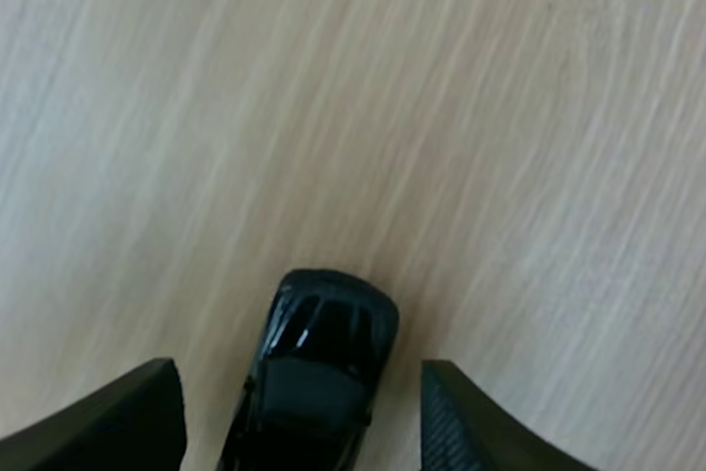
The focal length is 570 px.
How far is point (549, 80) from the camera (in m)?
0.127
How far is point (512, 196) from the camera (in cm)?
12.9
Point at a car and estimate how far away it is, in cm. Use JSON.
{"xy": [301, 419], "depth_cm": 11.4}
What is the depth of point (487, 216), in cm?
12.9
